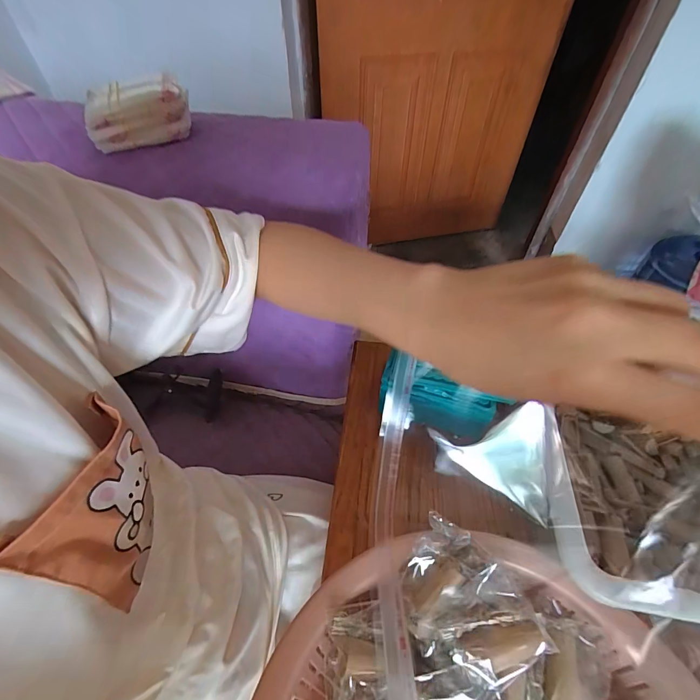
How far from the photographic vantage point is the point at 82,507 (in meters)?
0.20

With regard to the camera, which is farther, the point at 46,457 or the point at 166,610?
the point at 166,610

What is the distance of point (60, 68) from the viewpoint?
103.8 centimetres

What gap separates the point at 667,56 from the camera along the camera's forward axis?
737mm

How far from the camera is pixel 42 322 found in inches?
7.76

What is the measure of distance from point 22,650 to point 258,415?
411mm

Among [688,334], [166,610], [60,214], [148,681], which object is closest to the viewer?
[688,334]

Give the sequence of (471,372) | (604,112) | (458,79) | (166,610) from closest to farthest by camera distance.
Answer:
(471,372) < (166,610) < (604,112) < (458,79)

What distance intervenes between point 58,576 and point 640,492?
0.48 metres

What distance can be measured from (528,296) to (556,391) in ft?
0.13

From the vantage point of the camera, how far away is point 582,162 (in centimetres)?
102.9

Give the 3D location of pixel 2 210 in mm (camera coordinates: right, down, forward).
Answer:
(-166, -67, 172)

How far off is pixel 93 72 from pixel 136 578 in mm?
1398

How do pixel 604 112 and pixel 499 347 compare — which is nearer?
pixel 499 347

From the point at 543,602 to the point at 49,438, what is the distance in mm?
346

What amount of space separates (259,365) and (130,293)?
332mm

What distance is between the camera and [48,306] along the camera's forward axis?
7.79 inches

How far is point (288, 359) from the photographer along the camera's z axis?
0.54 metres

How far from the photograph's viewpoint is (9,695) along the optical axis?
17.3 cm

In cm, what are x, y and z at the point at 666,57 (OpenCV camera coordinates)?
(65.1, -60.1, 73.8)

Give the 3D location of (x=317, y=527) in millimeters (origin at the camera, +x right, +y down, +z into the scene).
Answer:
(-37, 206, 416)

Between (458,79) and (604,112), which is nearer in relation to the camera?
(604,112)

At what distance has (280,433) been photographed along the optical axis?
1.853ft
